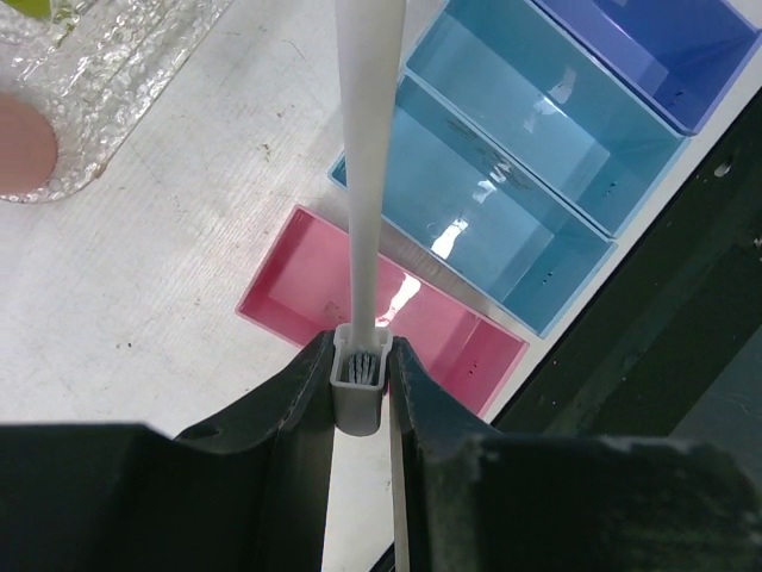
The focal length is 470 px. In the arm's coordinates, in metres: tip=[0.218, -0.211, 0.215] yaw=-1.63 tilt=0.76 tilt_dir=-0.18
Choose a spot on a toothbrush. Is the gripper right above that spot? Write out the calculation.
Toothbrush: pixel (369, 24)
Spot straight below the gripper: (362, 345)
Gap right in the picture ≈ -0.004 m
Gap up in the picture ≈ 0.070 m
Picture right, in the arm's axes = (cos(yaw), sin(yaw)) = (cos(-1.63), sin(-1.63)) = (-0.059, -0.998)
Picture up, in the arm's axes = (-sin(yaw), cos(yaw)) = (0.998, -0.059)
Move = gap right · picture right + gap up · picture up = -0.004 · (-0.059, -0.998) + 0.070 · (0.998, -0.059) = (0.070, 0.000) m
New position = tip + move = (0.218, -0.211) + (0.070, 0.000) = (0.288, -0.211) m
Distance to move = √(0.070² + 0.000²) = 0.070 m
Lined up (within 0.02 m)? 0.070 ≥ 0.02, so no
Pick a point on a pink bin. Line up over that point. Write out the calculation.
Pink bin: pixel (298, 297)
Spot straight below the gripper: (362, 345)
Gap right in the picture ≈ -0.033 m
Gap up in the picture ≈ -0.013 m (measured in the arm's xy plane; from this camera angle, the point appears above the landing spot)
Picture right, in the arm's axes = (cos(yaw), sin(yaw)) = (cos(-1.63), sin(-1.63)) = (-0.059, -0.998)
Picture up, in the arm's axes = (-sin(yaw), cos(yaw)) = (0.998, -0.059)
Move = gap right · picture right + gap up · picture up = -0.033 · (-0.059, -0.998) + (-0.013) · (0.998, -0.059) = (-0.011, 0.034) m
New position = tip + move = (0.218, -0.211) + (-0.011, 0.034) = (0.207, -0.177) m
Distance to move = √((-0.011)² + 0.034²) = 0.036 m
Lined up already (within 0.02 m)? 0.036 ≥ 0.02, so no
